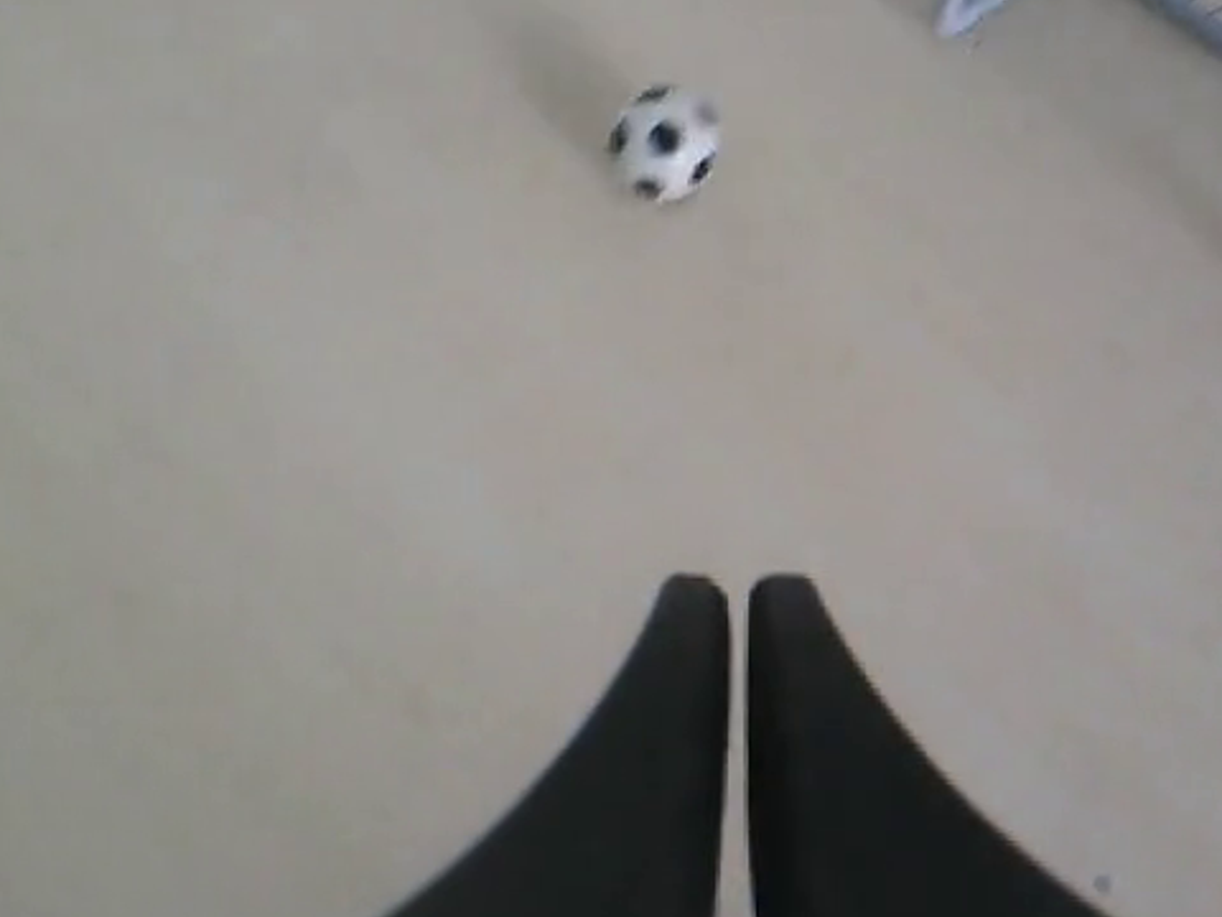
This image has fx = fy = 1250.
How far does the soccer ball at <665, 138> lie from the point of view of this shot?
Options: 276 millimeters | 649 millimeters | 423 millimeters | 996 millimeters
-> 423 millimeters
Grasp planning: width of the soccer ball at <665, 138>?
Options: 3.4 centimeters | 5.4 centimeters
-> 3.4 centimeters
